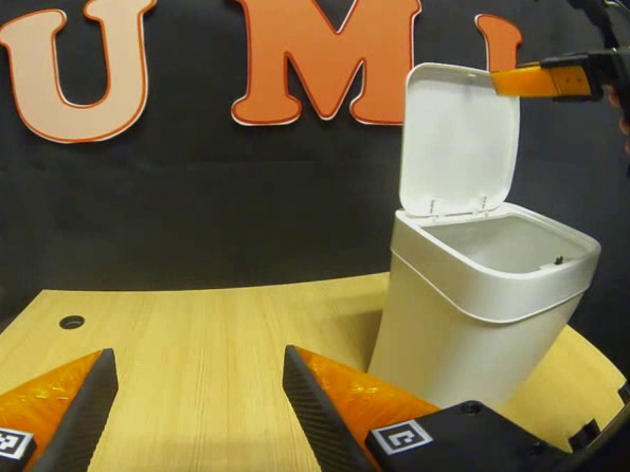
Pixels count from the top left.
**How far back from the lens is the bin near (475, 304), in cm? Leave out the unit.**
26.4

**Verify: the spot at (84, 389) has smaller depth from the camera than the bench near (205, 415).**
Yes

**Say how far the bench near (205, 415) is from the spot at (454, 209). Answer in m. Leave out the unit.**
0.454

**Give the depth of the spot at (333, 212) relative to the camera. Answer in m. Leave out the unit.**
0.650

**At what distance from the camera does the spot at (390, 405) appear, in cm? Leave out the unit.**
10.1

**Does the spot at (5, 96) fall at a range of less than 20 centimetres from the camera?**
No

